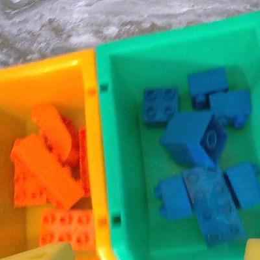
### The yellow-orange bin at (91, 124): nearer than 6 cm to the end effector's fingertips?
Nope

